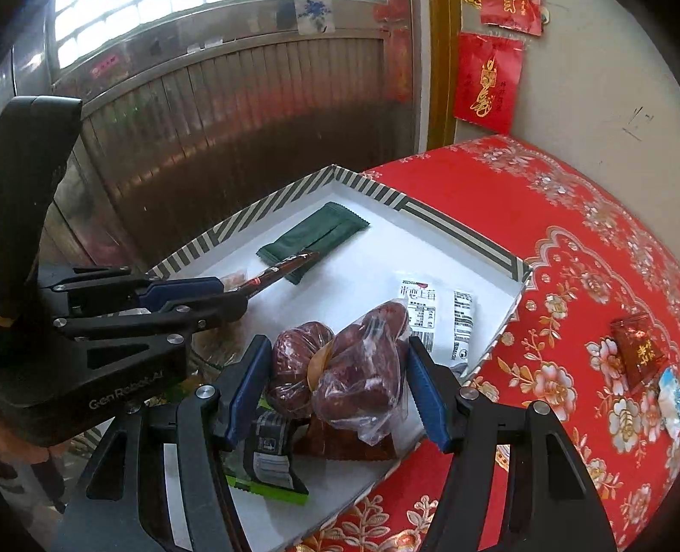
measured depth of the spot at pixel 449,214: 26.0 cm
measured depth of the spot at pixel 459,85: 49.7 cm
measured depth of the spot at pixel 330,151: 52.4 cm
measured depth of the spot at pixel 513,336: 16.3 cm
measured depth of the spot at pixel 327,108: 45.1 cm
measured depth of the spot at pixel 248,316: 19.1 cm
